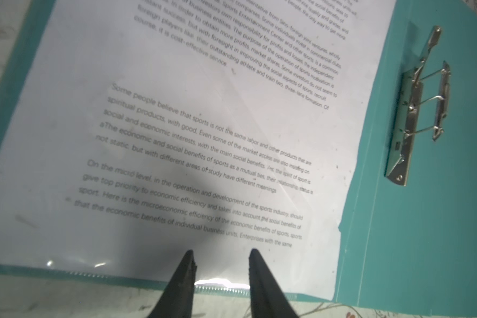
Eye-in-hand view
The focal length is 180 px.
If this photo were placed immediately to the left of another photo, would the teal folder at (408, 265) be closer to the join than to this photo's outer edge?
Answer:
yes
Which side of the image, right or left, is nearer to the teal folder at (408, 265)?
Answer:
right
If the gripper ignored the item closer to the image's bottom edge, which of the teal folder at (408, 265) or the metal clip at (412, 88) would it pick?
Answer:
the metal clip
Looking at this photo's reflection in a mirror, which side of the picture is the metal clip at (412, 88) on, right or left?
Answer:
left
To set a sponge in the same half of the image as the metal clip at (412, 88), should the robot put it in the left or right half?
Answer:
right
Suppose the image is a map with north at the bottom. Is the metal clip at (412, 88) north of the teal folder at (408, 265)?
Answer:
no
